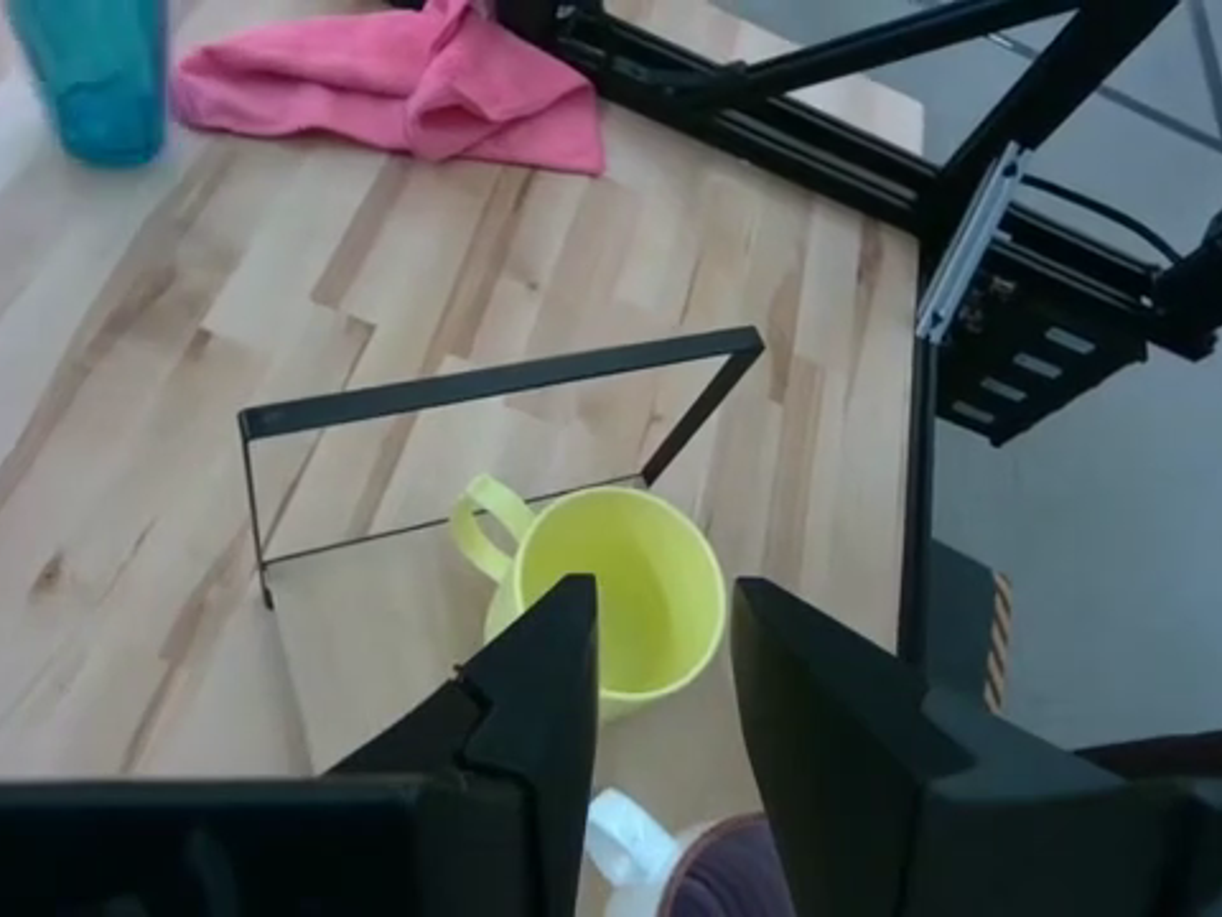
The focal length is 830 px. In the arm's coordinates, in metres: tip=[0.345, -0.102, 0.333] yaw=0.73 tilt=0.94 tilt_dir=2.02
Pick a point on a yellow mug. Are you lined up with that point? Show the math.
Yellow mug: at (622, 599)
Going straight down, the gripper lands at: (367, 857)
Gap right in the image ≈ 0.093 m
Gap up in the image ≈ 0.106 m
Image right, in the arm's axes = (cos(yaw), sin(yaw)) = (cos(0.73), sin(0.73)) = (0.745, 0.667)
Image up, in the arm's axes = (-sin(yaw), cos(yaw)) = (-0.667, 0.745)
Move = gap right × image right + gap up × image up = 0.093 × (0.745, 0.667) + 0.106 × (-0.667, 0.745) = (-0.001, 0.141) m
Target = tip + move = (0.345, -0.102) + (-0.001, 0.141) = (0.344, 0.039) m
Length of the move = √((-0.001)² + 0.141²) = 0.141 m
Lined up (within 0.02 m)? 0.141 ≥ 0.02, so no
